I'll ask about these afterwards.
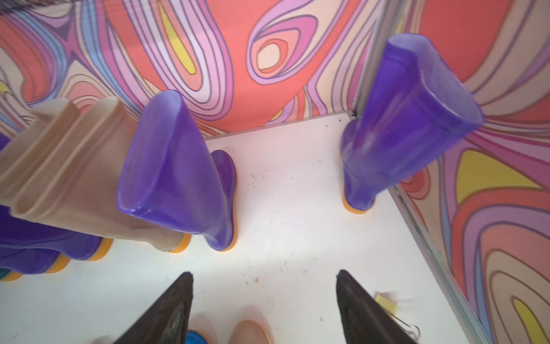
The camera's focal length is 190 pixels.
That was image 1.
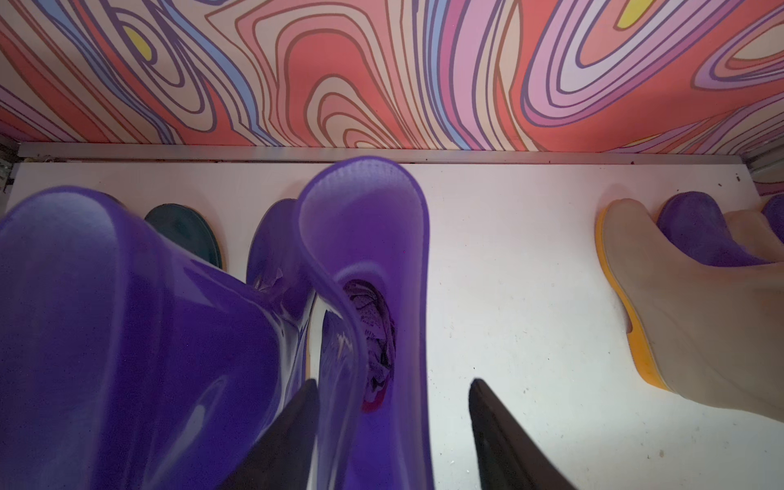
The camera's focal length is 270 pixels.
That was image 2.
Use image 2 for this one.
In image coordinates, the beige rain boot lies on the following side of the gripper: right.
